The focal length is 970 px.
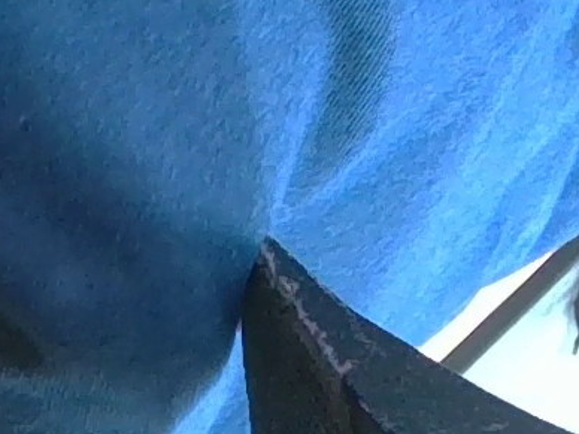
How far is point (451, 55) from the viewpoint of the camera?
16.8cm

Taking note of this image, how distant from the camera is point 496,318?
0.401 m

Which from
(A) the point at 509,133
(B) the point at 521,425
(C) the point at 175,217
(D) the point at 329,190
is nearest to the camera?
(B) the point at 521,425

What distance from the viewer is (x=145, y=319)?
0.434ft

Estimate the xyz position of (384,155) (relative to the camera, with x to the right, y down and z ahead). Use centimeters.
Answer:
(1.6, -1.1, 17.4)

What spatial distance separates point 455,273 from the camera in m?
0.226

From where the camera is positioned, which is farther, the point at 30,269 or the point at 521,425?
the point at 30,269

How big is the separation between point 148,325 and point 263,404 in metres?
0.021

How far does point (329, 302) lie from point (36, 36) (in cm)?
4.6

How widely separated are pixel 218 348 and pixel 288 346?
0.038 meters

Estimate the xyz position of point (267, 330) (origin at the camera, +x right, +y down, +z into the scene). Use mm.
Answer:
(-3, 13, 120)

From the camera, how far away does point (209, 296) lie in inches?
5.46

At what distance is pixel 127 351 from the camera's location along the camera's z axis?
5.20 inches

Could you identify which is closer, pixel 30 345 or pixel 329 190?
pixel 30 345

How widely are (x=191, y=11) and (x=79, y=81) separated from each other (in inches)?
0.71

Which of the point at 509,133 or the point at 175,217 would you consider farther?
the point at 509,133

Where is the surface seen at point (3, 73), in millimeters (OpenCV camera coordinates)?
(-33, -16, 107)

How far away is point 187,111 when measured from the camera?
12.6 cm

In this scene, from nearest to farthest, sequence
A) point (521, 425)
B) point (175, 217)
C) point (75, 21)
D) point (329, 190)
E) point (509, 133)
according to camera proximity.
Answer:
point (521, 425), point (75, 21), point (175, 217), point (329, 190), point (509, 133)

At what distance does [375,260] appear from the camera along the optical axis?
19.3 centimetres

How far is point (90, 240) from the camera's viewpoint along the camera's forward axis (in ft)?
0.403

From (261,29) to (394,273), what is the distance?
0.265 ft
